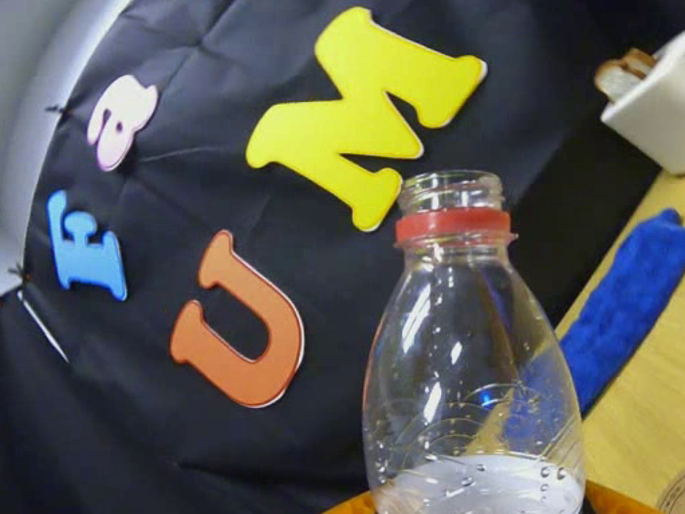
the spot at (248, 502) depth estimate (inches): 28.4
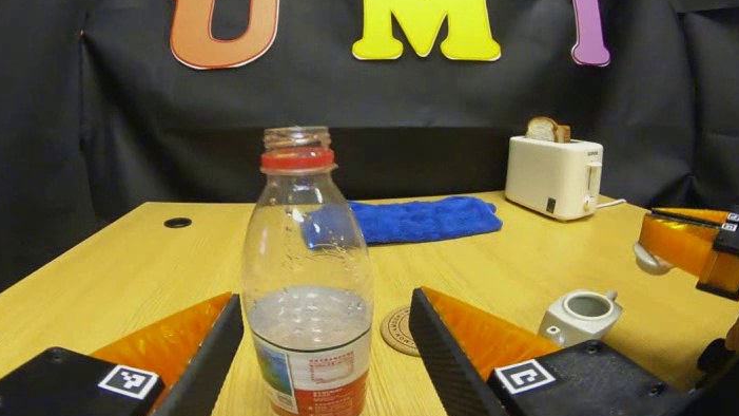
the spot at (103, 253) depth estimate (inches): 14.4
